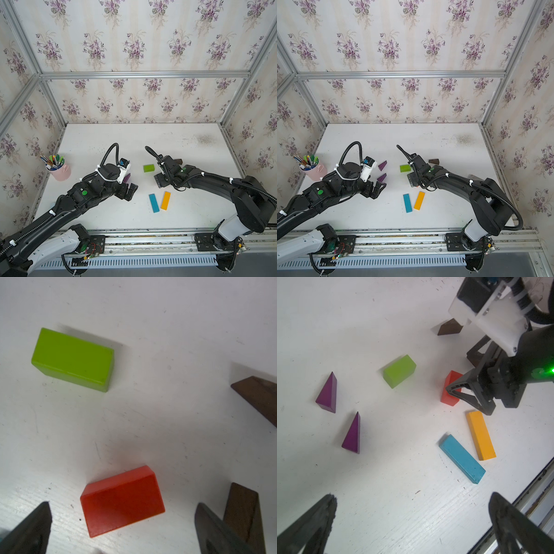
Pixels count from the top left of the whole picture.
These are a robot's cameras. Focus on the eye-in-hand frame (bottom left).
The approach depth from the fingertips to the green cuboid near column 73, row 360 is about 0.077 meters.
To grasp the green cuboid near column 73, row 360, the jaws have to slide left.
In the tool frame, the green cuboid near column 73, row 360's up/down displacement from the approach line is 0.063 meters up.
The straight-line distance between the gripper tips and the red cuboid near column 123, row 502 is 0.036 meters.
